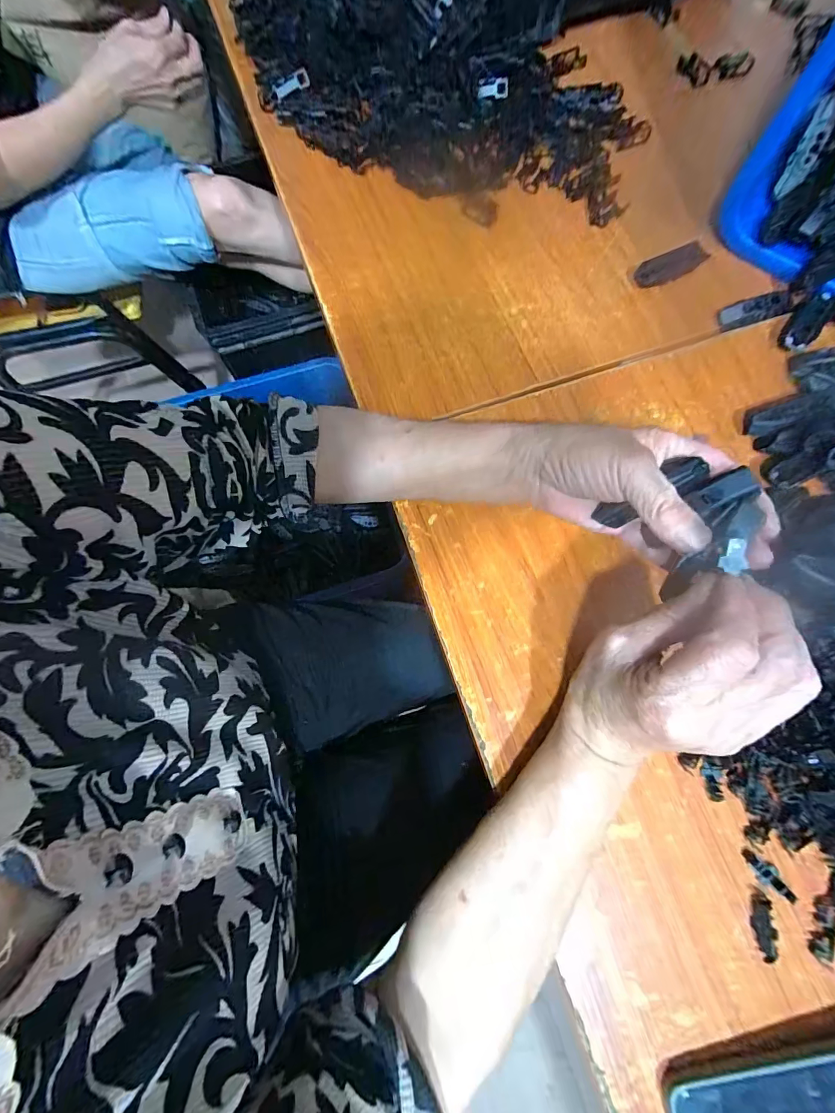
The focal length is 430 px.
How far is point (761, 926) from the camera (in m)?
0.261
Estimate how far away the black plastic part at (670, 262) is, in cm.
40.6
